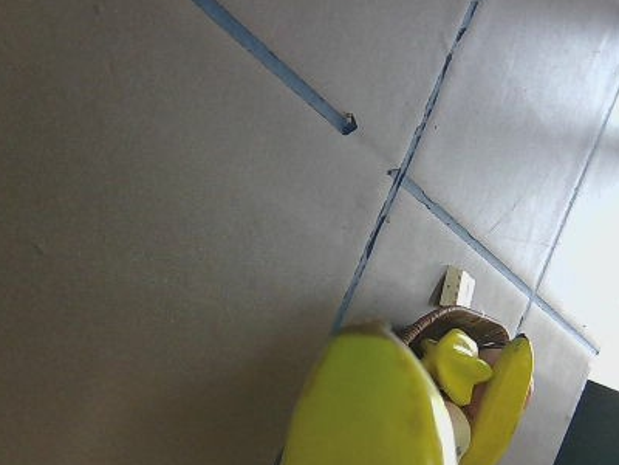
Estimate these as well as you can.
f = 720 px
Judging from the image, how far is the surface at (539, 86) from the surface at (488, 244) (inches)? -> 6.9 inches
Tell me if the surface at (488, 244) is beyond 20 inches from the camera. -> yes
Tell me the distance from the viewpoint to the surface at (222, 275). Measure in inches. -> 19.0 inches
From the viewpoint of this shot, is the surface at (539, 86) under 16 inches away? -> no
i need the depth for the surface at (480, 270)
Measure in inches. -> 31.2 inches
